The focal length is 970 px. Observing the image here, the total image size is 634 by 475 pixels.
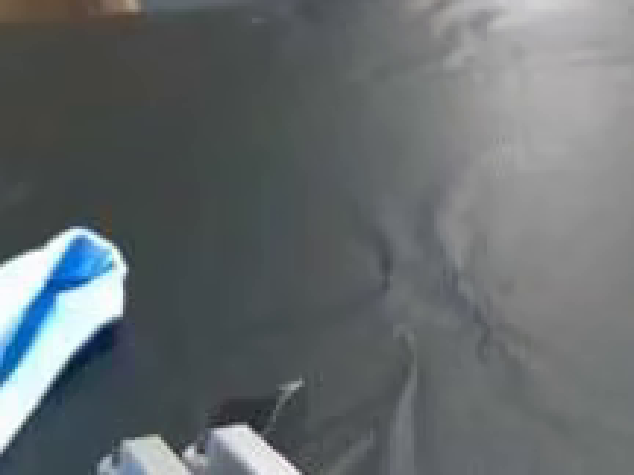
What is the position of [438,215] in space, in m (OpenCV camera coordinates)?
(0.050, -0.009, 0.388)

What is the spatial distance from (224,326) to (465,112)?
180 millimetres

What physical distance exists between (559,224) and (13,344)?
0.201 metres

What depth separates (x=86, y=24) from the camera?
634mm

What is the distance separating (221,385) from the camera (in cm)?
32.0

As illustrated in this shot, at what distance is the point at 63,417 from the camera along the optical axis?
0.318 m

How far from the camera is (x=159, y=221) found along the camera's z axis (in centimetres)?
41.3

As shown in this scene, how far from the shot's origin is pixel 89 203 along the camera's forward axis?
43.3 cm

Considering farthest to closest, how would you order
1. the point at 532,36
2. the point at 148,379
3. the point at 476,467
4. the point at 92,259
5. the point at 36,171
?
the point at 532,36 → the point at 36,171 → the point at 92,259 → the point at 148,379 → the point at 476,467

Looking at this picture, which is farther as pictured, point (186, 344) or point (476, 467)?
point (186, 344)

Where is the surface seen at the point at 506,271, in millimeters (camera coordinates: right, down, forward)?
(70, 12, 350)

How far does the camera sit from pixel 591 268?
0.342 m

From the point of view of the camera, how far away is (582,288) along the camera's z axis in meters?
0.333

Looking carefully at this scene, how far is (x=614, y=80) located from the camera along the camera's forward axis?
18.61 inches

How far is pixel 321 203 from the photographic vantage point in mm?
407

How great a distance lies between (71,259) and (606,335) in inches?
7.66

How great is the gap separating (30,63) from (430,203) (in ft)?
0.989

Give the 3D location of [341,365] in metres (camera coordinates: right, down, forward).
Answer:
(0.009, 0.041, 0.319)

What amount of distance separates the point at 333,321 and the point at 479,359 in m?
0.055

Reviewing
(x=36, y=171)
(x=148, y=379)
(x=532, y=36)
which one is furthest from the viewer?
(x=532, y=36)

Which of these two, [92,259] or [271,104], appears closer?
[92,259]

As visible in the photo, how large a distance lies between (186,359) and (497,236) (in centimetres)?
12.5

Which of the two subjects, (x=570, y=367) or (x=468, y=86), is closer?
(x=570, y=367)
